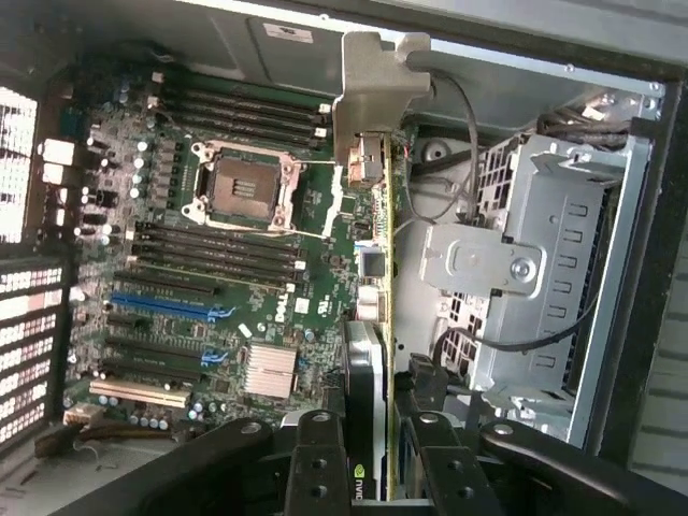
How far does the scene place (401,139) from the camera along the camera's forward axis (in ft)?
1.233

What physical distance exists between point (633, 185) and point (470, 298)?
0.144 m

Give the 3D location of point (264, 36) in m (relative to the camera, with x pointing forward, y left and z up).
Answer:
(0.274, 0.051, 0.148)

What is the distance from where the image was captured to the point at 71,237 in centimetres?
37.4

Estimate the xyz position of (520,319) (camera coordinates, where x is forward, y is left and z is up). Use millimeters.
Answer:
(311, -131, -42)

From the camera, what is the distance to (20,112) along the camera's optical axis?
316 millimetres

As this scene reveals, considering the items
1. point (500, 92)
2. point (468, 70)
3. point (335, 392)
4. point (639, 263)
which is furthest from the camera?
point (500, 92)

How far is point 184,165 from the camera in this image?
1.221ft

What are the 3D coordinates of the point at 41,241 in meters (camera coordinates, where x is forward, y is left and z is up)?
(0.354, 0.255, 0.019)

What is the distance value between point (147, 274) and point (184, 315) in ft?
0.158

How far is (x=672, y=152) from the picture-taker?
0.235 m

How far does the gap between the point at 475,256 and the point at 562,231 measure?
0.068 meters

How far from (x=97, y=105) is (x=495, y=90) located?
0.330 metres

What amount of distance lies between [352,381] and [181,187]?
30.2 cm

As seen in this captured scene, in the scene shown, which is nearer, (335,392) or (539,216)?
(335,392)

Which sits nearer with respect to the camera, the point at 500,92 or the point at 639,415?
the point at 639,415

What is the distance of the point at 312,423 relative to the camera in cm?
10.6

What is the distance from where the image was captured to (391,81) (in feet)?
0.378

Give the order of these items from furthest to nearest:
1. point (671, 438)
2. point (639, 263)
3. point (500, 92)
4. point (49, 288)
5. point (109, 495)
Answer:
point (671, 438), point (49, 288), point (500, 92), point (639, 263), point (109, 495)

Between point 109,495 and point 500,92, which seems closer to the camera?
point 109,495

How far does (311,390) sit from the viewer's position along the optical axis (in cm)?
39.0

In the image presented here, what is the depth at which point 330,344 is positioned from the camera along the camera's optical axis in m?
0.388

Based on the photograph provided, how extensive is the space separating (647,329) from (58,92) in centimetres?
45.7
